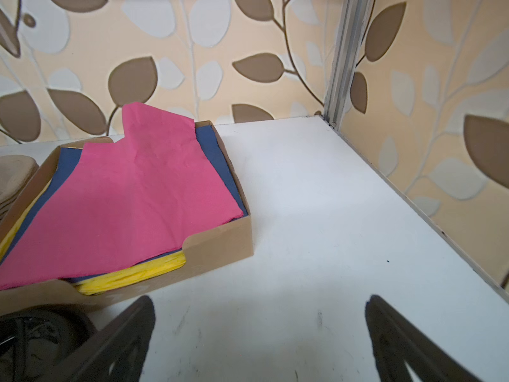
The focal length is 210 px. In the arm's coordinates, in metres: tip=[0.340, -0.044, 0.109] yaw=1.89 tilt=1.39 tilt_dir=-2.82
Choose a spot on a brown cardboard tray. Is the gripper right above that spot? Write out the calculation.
Brown cardboard tray: pixel (220, 244)
Going straight down, the gripper lands at: (260, 380)
Offset right in the image ≈ -0.035 m
Offset up in the image ≈ 0.082 m
Image right, in the arm's axes = (cos(yaw), sin(yaw)) = (cos(1.89), sin(1.89)) = (-0.314, 0.949)
Image up, in the arm's axes = (-sin(yaw), cos(yaw)) = (-0.949, -0.314)
Move = offset right × image right + offset up × image up = -0.035 × (-0.314, 0.949) + 0.082 × (-0.949, -0.314) = (-0.067, -0.059) m
Goal = tip + move = (0.340, -0.044) + (-0.067, -0.059) = (0.273, -0.103) m
Distance to move = √((-0.067)² + (-0.059)²) = 0.089 m
Lined up (within 0.02 m)? 0.089 ≥ 0.02, so no
